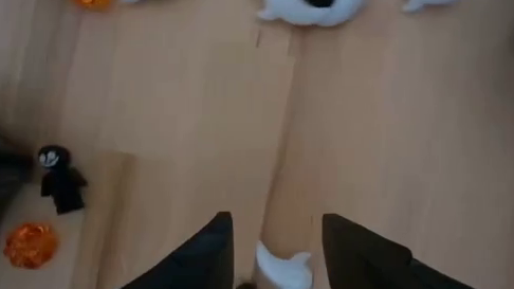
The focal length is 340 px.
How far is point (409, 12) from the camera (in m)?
0.174
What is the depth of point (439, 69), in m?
0.174
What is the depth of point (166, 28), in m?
0.177
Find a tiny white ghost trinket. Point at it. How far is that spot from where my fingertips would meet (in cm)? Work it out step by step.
Where the fingertips would meet: pixel (287, 232), depth ≈ 11.0 cm
Tiny white ghost trinket: pixel (286, 277), depth ≈ 17.2 cm
Ahead = object depth - fingertip depth = 17.2 - 11.0 = 6.2 cm
Right of the fingertips ≈ 0.5 cm
Down from the fingertips ≈ 3.4 cm
Total distance = sqrt(ahead^2 + right^2 + down^2) = sqrt(6.2^2 + 0.5^2 + 3.4^2) = 7.1 cm
